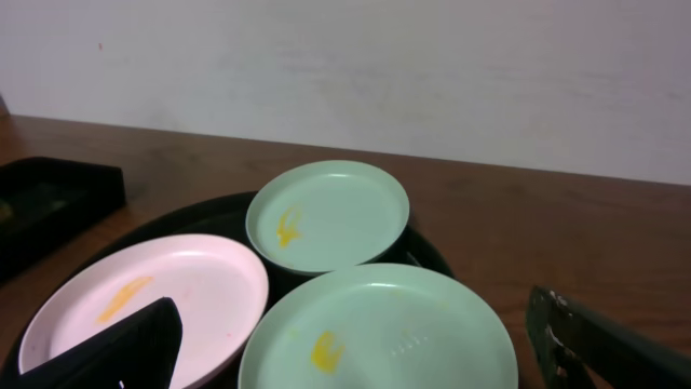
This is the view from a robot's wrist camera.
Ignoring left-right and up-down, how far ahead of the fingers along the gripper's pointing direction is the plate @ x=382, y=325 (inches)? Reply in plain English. Around 5.7 inches to go.
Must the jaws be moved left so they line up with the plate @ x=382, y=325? no
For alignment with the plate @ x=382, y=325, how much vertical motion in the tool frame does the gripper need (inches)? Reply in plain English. About 5.8 inches down.
